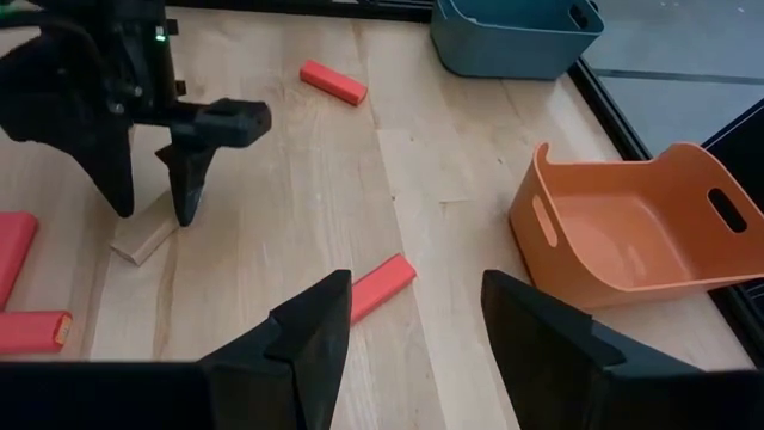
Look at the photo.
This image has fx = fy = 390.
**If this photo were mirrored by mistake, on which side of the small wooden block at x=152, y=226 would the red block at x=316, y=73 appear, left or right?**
Left

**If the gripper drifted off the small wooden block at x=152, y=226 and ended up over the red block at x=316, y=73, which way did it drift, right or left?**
Right

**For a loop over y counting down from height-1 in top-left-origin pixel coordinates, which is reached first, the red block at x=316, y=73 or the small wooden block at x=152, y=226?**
The small wooden block

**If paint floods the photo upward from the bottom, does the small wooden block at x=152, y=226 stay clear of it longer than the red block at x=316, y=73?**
No

